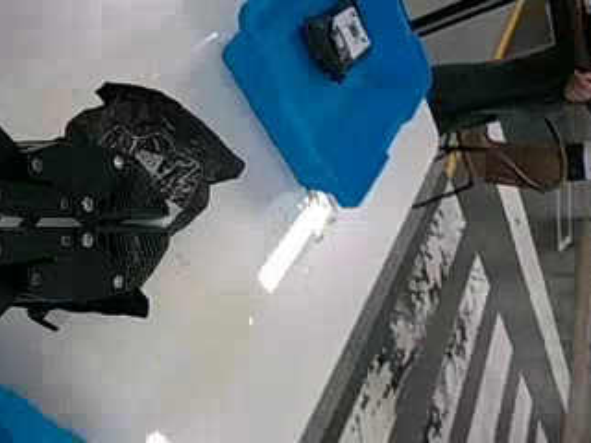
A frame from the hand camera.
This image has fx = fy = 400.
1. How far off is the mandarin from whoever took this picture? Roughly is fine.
This image doesn't seem to have a mandarin in it.
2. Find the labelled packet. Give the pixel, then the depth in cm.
column 338, row 43, 51 centimeters
